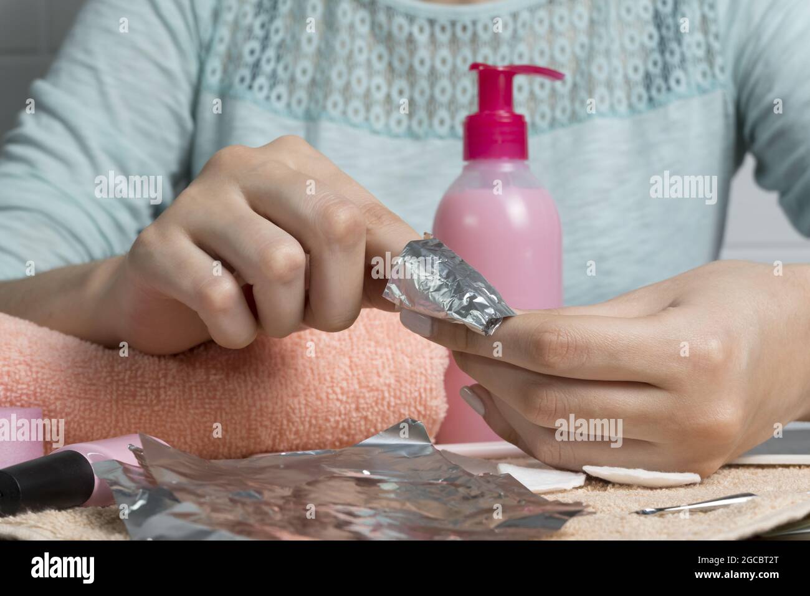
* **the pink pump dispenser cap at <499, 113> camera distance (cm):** 55
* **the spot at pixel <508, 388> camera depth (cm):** 47
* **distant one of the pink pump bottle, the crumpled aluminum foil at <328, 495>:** pink pump bottle
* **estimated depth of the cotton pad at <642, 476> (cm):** 45
